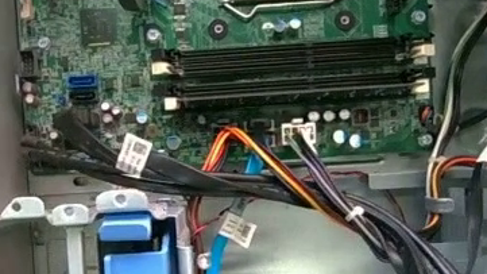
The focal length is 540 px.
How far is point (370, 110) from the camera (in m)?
0.32
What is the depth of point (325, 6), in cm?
31.7
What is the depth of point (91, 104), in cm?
32.1
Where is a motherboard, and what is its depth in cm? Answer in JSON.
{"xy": [194, 3], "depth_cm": 32.0}
